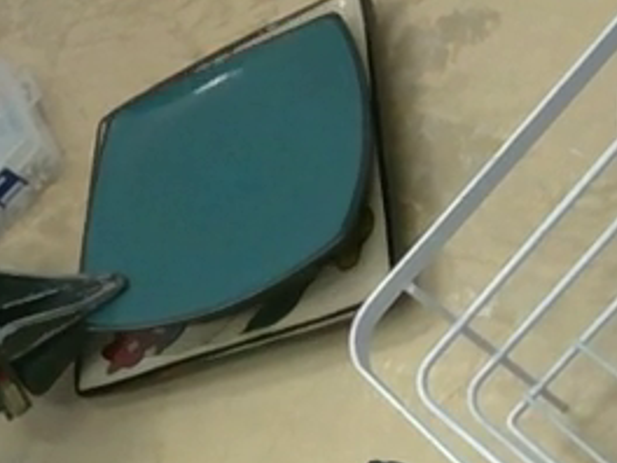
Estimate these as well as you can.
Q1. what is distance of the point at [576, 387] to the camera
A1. roughly 45.2 centimeters

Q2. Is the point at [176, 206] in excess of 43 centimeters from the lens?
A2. yes

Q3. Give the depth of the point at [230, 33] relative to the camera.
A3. roughly 68.9 centimeters

